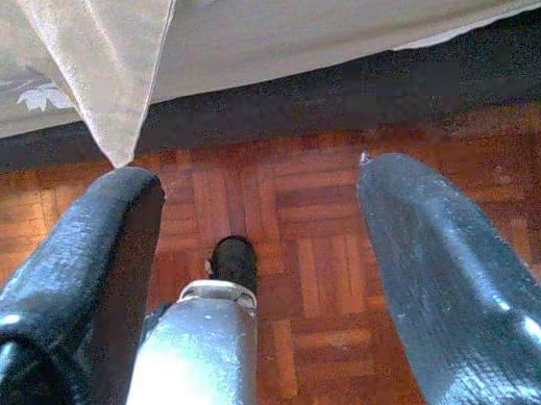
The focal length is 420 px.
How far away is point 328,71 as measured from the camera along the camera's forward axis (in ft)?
1.289

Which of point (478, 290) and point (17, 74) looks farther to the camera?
point (17, 74)

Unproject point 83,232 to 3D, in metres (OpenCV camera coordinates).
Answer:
(-0.029, 0.005, 0.065)

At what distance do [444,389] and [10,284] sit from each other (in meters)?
0.068

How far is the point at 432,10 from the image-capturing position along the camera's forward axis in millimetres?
301

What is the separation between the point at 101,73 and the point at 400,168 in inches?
6.64

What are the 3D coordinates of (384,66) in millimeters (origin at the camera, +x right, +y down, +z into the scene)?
(104, -126, 387)

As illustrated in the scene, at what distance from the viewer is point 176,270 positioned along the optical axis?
26.93 inches

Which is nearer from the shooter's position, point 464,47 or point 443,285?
point 443,285

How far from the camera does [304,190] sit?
0.660 meters

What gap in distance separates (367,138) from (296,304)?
0.935ft

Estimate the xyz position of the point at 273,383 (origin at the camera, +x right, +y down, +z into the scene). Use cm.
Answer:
(0.4, 29.6, 67.6)

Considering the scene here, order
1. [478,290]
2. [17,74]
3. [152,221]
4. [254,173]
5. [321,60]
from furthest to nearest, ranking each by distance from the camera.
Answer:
[254,173], [321,60], [17,74], [152,221], [478,290]

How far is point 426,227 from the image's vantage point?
0.227 feet

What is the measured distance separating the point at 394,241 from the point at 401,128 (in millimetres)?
614

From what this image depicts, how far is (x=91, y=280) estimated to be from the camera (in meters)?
0.059

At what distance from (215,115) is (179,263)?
0.335 m

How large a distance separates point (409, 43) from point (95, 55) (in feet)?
0.816

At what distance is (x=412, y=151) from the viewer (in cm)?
66.2

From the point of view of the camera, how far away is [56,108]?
0.365 meters

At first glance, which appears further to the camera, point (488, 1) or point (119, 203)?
point (488, 1)

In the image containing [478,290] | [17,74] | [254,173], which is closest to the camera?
[478,290]

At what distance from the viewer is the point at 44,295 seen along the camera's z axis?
5.5 centimetres
